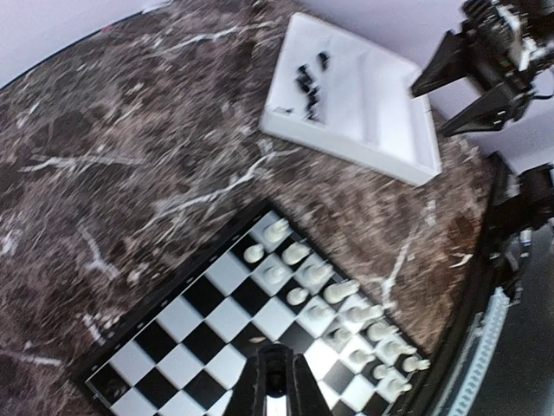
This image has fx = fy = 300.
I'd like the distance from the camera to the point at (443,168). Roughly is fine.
459 mm
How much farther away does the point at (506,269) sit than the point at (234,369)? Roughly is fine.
167 mm
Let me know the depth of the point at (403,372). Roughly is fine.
283 mm
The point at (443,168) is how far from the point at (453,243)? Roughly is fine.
139 mm
